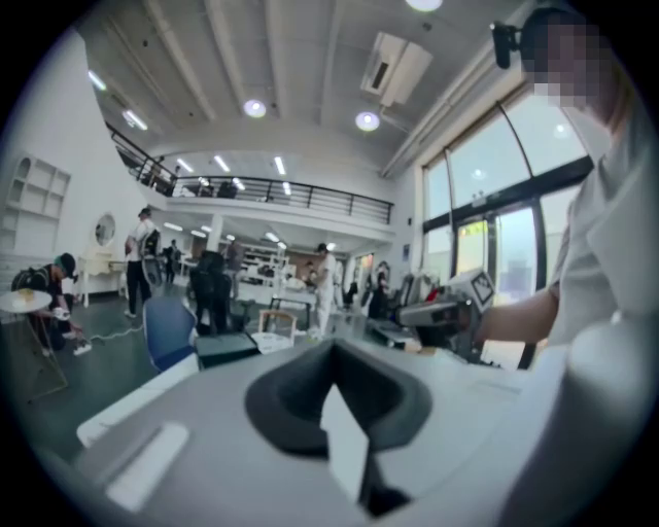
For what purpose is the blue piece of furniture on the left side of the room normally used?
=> Sitting on
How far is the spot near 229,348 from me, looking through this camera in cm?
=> 49 cm
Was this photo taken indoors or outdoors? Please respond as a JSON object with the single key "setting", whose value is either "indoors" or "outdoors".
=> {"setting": "indoors"}
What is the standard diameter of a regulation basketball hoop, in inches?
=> 18 inches
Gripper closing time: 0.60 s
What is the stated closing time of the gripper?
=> 0.60 s
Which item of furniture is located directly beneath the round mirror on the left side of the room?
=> A white table
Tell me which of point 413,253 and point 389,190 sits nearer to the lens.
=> point 413,253
